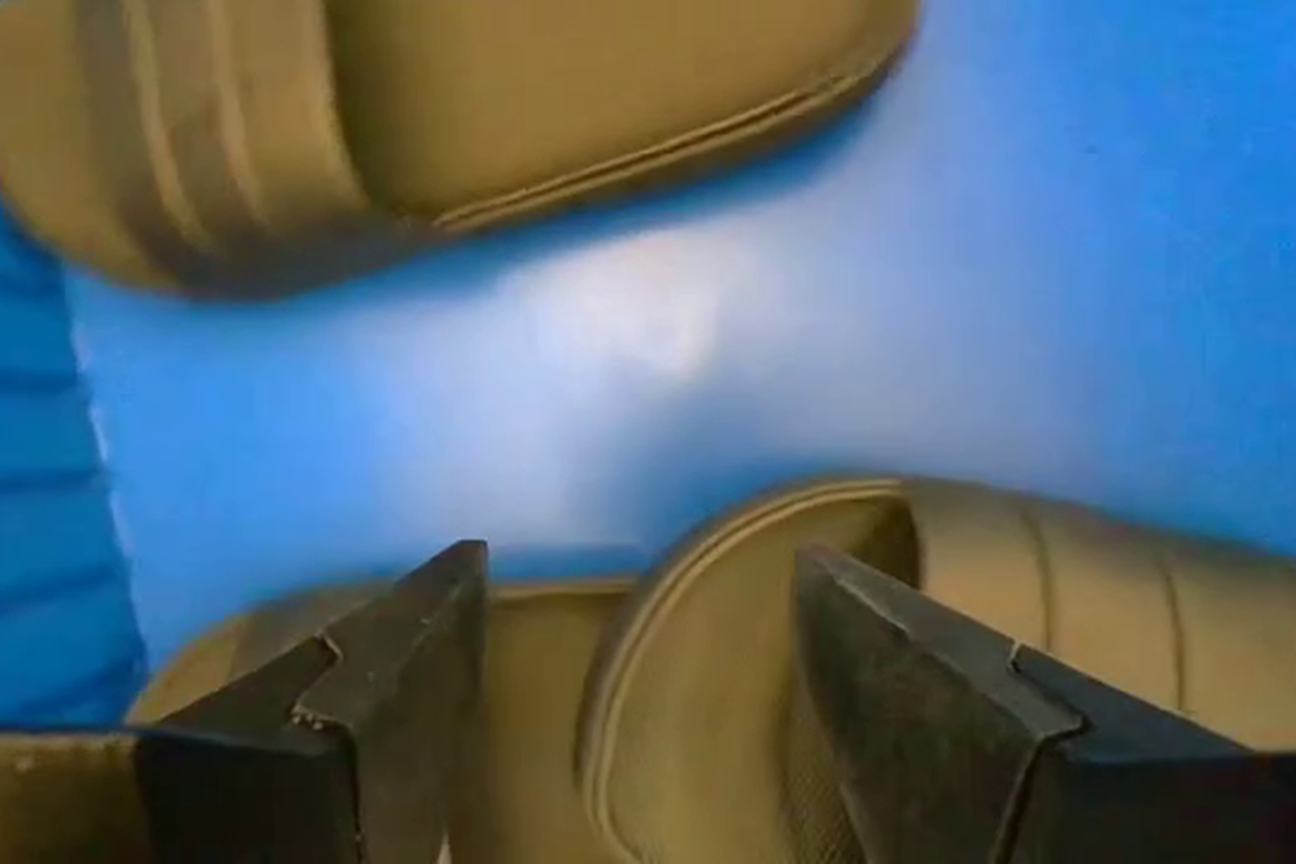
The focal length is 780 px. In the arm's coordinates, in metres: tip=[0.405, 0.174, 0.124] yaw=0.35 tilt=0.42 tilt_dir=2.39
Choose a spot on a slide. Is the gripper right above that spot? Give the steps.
Slide: pixel (759, 649)
Going straight down, the gripper lands at: (690, 512)
Error right in the picture: about 0.018 m
Error up in the picture: about -0.028 m
Picture right, in the arm's axes = (cos(yaw), sin(yaw)) = (cos(0.35), sin(0.35)) = (0.939, 0.343)
Picture up, in the arm's axes = (-sin(yaw), cos(yaw)) = (-0.343, 0.939)
Move = error right * picture right + error up * picture up = 0.018 * (0.939, 0.343) + (-0.028) * (-0.343, 0.939) = (0.027, -0.020) m
Goal = tip + move = (0.405, 0.174) + (0.027, -0.020) = (0.432, 0.154) m
Distance to move = sqrt(0.027^2 + (-0.020)^2) = 0.034 m
Lined up (within 0.02 m)? 0.034 >= 0.02, so no
